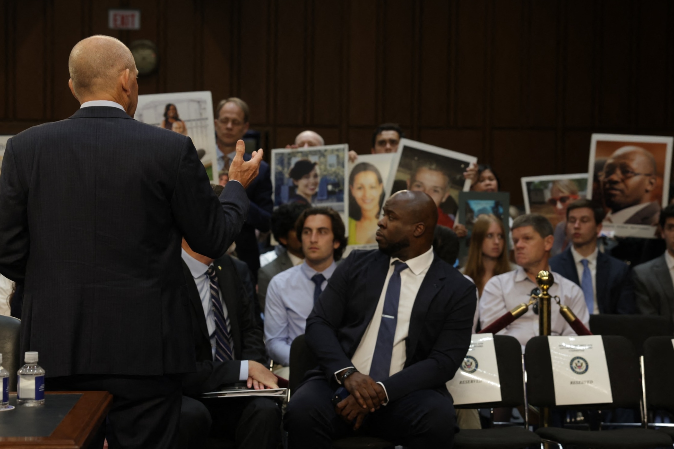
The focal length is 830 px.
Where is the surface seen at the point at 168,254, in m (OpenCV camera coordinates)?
(-0.49, 0.09, 2.42)

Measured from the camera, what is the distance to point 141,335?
2.33 meters

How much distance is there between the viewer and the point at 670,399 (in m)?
4.29

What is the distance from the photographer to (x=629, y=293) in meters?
5.35

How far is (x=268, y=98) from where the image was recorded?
9013 millimetres

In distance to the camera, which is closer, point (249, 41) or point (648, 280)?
point (648, 280)

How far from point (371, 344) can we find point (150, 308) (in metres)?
1.68

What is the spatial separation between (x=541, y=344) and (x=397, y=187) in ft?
5.65

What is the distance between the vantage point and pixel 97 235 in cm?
231

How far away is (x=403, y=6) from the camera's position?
9039 mm

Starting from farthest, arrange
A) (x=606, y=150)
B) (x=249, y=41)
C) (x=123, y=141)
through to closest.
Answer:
(x=249, y=41), (x=606, y=150), (x=123, y=141)

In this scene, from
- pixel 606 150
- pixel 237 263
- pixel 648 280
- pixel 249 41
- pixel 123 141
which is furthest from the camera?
pixel 249 41

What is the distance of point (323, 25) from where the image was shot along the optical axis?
29.5 ft

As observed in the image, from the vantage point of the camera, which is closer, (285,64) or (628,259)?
(628,259)

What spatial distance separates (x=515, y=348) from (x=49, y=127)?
8.95ft

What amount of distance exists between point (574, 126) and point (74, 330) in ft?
25.6

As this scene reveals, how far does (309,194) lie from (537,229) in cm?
150

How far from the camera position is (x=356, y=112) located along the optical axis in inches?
356

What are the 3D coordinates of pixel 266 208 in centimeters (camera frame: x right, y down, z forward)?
(-49, -11, 579)

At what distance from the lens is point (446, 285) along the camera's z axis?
389cm

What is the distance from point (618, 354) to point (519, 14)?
5664 millimetres

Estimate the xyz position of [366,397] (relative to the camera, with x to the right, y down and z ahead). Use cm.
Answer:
(13, 74, 357)

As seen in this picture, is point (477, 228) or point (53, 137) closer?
point (53, 137)
